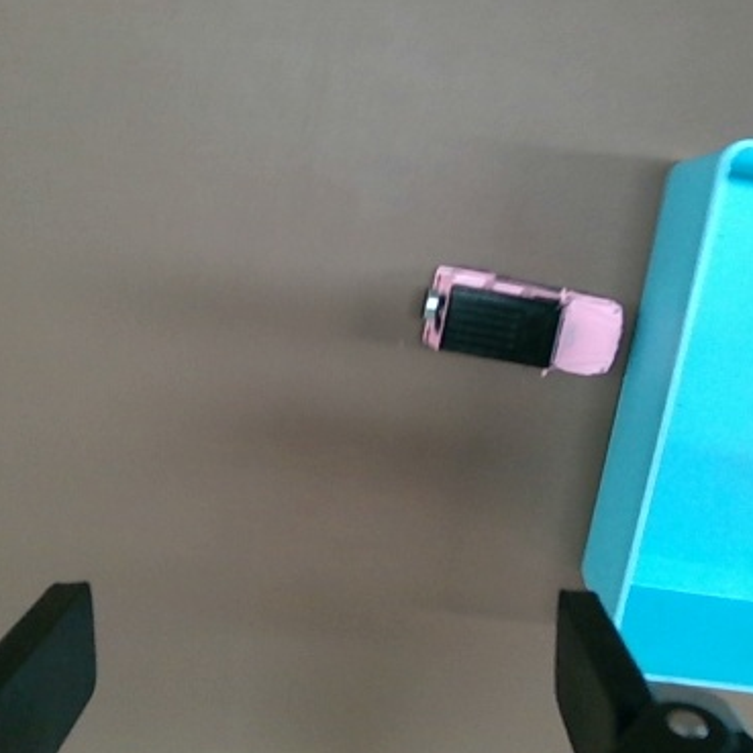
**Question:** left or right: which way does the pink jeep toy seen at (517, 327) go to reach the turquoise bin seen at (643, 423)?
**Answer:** right

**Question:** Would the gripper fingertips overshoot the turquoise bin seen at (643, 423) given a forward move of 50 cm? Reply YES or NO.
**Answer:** YES

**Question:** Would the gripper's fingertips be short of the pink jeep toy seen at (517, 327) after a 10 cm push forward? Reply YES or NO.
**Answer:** YES

